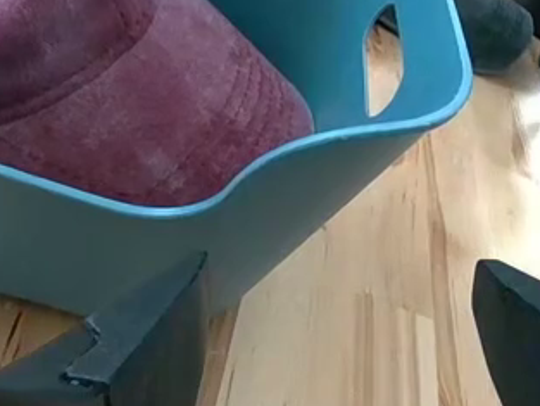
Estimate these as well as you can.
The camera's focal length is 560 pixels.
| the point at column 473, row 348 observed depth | 0.24 m. |
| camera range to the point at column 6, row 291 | 0.17 m. |
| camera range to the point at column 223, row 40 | 0.19 m. |
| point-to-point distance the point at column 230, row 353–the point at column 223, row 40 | 0.11 m. |
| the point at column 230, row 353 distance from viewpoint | 0.19 m. |
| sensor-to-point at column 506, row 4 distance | 0.41 m. |
